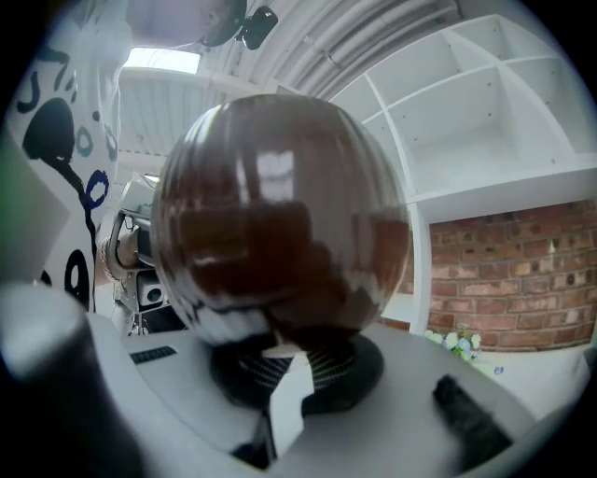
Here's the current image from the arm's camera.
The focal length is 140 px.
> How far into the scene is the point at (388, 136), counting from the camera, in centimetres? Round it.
41 cm
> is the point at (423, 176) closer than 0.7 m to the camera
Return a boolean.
true
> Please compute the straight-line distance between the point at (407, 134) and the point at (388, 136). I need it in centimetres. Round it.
7 cm
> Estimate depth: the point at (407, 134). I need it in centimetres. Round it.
38 cm
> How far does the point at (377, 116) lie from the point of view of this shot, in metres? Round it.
0.34 m
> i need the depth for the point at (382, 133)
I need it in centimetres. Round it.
40 cm
